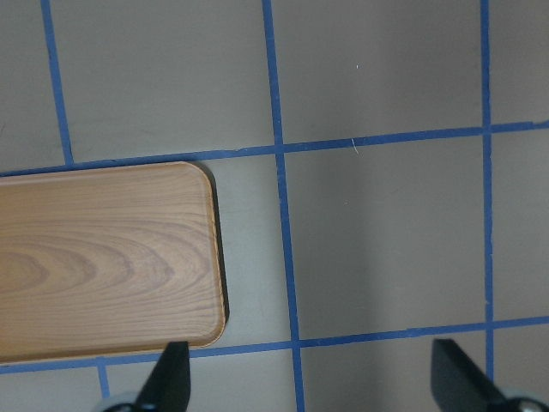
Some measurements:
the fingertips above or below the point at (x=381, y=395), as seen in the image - above
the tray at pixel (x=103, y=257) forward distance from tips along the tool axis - 31.1 cm
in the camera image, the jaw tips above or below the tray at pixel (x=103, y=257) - below
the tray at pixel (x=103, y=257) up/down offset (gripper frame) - 3.6 cm down
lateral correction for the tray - 22.0 cm to the left
